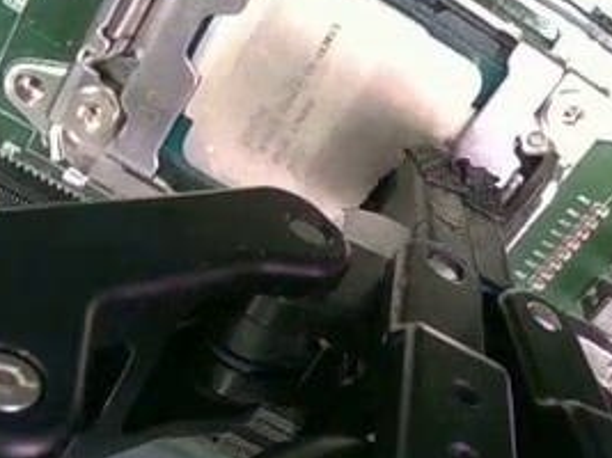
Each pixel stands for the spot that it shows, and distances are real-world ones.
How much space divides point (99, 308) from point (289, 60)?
0.080 metres

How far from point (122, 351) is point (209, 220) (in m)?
0.018

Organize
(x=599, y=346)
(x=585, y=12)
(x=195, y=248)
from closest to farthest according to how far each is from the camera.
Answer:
1. (x=195, y=248)
2. (x=585, y=12)
3. (x=599, y=346)

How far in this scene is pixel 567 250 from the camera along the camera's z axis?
0.565 ft

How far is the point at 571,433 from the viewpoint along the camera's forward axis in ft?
0.311

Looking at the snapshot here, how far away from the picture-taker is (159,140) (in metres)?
0.164

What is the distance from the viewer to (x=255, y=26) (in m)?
0.152

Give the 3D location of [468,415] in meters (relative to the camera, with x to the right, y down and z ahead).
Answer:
(0.016, 0.018, 0.087)

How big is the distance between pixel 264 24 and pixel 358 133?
0.96 inches

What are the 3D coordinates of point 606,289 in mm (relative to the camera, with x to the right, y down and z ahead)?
(58, 12, 171)

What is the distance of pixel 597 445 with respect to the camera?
0.302 ft

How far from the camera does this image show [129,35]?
156mm

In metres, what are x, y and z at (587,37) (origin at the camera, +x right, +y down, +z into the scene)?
(0.048, -0.032, 0.152)

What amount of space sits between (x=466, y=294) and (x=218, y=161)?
63 mm

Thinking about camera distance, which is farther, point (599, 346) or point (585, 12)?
point (599, 346)

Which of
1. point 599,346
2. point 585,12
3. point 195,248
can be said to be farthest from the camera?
point 599,346

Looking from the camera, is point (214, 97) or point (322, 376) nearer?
point (322, 376)

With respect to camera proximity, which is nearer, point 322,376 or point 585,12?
point 322,376

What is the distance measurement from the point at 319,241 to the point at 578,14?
7.0 centimetres

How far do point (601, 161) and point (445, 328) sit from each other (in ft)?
0.240

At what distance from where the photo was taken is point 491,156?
15.8cm

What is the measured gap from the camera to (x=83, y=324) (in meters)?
0.080

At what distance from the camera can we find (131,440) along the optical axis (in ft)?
0.326
